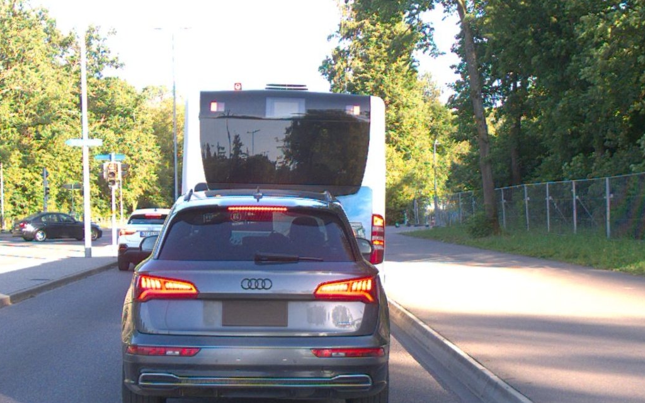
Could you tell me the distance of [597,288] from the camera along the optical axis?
16.2 meters

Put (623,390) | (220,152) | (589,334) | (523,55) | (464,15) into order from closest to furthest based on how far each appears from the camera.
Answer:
1. (623,390)
2. (589,334)
3. (220,152)
4. (464,15)
5. (523,55)

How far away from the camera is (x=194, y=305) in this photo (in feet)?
21.5

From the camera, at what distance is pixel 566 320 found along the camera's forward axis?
1212 centimetres

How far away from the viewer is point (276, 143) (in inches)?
487

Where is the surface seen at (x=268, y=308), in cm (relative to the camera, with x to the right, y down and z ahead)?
(-35, 66, 653)

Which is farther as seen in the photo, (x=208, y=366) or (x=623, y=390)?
(x=623, y=390)

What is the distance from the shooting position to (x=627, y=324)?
11465 mm

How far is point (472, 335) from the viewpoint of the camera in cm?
1097

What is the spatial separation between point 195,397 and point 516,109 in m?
41.1

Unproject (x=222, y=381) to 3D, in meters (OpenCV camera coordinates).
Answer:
(-0.64, 1.09, 6.42)

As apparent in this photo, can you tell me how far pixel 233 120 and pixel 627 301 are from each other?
5.94m

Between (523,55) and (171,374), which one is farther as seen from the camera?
(523,55)

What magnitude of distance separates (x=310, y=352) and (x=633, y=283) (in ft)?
38.0

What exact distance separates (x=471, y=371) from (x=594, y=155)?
2662 centimetres

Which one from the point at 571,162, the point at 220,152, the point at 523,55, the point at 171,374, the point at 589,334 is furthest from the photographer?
the point at 523,55

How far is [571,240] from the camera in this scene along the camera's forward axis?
2926cm

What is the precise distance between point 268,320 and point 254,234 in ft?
1.78

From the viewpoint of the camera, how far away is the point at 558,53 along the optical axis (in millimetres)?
38980

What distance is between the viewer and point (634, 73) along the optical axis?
1370 inches

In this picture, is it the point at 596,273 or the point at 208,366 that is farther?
the point at 596,273

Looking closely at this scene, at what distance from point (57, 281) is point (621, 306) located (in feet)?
36.9

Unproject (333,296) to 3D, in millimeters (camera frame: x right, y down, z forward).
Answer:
(72, 590, 6651)
